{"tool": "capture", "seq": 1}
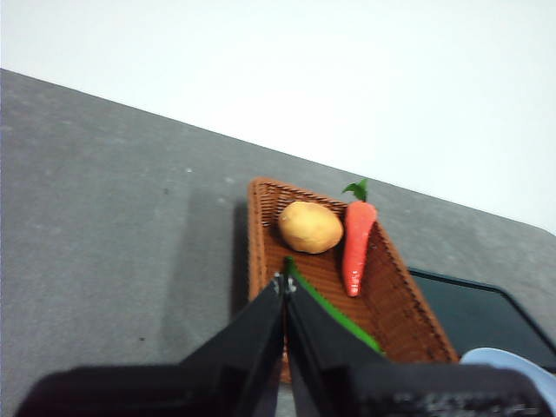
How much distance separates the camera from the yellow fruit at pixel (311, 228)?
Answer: Close to 456 mm.
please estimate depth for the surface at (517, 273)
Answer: Looks like 740 mm.
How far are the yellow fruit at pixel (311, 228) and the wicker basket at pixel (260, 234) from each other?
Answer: I get 73 mm.
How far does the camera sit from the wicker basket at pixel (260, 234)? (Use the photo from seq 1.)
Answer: Roughly 411 mm.
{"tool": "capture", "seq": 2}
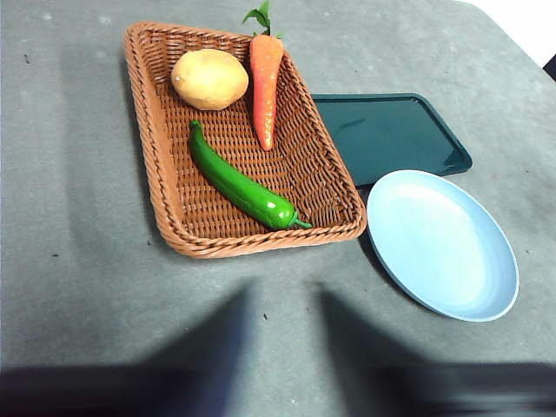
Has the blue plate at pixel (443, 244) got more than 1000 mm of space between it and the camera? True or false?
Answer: False.
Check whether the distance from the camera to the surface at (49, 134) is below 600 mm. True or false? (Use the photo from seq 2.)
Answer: True.
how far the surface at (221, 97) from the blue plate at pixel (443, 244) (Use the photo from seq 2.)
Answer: I get 310 mm.
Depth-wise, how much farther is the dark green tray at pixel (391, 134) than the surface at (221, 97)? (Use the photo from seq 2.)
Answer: 144 mm more distance.
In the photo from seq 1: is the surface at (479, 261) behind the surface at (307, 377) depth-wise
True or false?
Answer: True.
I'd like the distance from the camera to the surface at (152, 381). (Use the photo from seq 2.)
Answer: The depth is 54 mm.
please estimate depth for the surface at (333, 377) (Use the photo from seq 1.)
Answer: It's roughly 63 mm from the lens.
